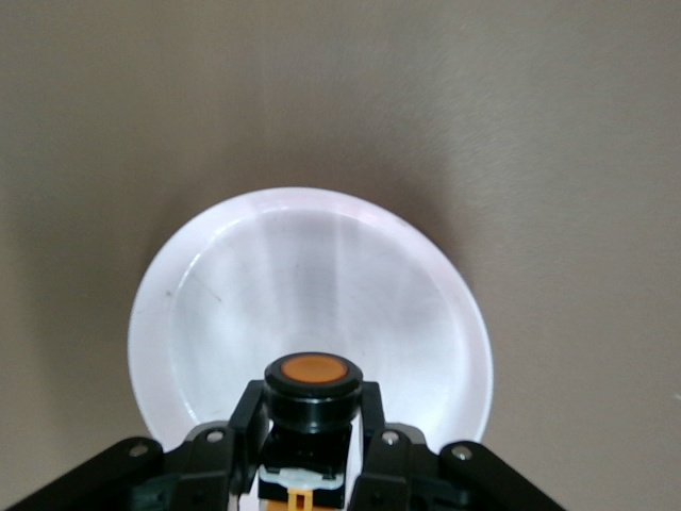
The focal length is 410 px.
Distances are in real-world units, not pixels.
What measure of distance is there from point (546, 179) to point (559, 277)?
0.048m

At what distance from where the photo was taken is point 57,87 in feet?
0.689

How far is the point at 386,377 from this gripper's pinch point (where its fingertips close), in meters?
0.060

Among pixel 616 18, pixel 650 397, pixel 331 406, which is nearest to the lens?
pixel 331 406

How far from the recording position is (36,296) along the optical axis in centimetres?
23.4

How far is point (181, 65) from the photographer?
20.1 centimetres

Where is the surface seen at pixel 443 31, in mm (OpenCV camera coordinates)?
(45, -102, 185)

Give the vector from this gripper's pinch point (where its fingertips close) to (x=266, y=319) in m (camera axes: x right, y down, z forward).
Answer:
(-0.029, -0.027, 0.050)

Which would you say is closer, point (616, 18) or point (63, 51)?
point (616, 18)

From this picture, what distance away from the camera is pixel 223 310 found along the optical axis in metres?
0.215

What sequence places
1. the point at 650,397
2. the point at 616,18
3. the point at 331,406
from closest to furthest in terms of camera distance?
the point at 331,406 → the point at 616,18 → the point at 650,397

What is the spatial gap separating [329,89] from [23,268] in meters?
0.198

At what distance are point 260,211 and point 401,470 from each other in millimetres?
133

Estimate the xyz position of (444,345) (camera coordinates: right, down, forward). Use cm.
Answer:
(5.0, 4.4, 20.5)

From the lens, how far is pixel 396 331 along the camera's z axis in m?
0.208

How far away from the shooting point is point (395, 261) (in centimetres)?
19.9

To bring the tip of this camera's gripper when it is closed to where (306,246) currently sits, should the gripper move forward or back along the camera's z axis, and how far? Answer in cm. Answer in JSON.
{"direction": "forward", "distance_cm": 3.9}

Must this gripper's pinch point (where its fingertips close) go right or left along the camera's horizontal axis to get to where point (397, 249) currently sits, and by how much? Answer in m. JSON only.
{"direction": "right", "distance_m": 0.036}

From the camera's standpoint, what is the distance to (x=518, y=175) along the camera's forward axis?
19.3 cm

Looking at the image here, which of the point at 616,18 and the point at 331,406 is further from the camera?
the point at 616,18

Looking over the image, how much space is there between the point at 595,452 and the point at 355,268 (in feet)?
0.520

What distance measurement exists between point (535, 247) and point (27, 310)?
0.922ft

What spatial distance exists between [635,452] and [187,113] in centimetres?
28.7

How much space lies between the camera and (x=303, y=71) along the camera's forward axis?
0.195m

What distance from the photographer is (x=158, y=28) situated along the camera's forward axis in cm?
19.9

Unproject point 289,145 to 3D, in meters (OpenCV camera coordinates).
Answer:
(-0.026, -0.055, 0.202)

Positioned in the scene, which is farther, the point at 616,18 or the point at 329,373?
the point at 616,18
